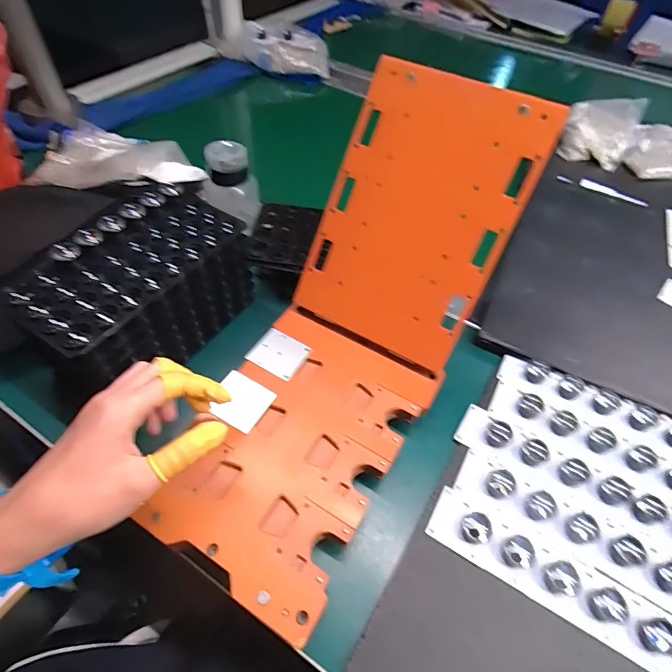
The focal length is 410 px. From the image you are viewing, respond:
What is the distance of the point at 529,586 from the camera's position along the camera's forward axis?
1.009 feet

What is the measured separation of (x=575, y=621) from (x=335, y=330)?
29.8 centimetres

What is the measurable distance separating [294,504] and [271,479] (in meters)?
0.03

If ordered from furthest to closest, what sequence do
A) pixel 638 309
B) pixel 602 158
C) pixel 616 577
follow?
pixel 602 158 > pixel 638 309 > pixel 616 577

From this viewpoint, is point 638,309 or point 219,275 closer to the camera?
point 219,275

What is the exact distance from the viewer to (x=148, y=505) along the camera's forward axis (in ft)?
0.98

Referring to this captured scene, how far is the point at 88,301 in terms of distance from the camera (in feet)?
1.07

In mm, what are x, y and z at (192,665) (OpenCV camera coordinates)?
(-144, 331, 408)

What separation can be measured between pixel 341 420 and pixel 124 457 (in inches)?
6.67

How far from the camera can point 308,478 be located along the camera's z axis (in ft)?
1.06

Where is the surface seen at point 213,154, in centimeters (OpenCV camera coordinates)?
(-13.5, -20.0, 44.8)

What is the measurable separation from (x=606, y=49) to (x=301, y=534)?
1.49 m

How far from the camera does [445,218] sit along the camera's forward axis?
0.35 meters

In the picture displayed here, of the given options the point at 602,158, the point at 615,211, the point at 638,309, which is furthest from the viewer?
the point at 602,158

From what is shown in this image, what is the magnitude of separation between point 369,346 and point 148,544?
0.64 m

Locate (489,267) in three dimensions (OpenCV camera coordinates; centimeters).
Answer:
(13.0, -5.8, 34.5)

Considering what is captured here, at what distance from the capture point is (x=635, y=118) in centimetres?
70.6

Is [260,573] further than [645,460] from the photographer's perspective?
No

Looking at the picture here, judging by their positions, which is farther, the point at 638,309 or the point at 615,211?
the point at 615,211

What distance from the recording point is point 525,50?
1.15 meters

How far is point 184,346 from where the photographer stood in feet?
1.32

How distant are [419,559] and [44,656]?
17.84 inches

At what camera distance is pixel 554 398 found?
1.342 feet
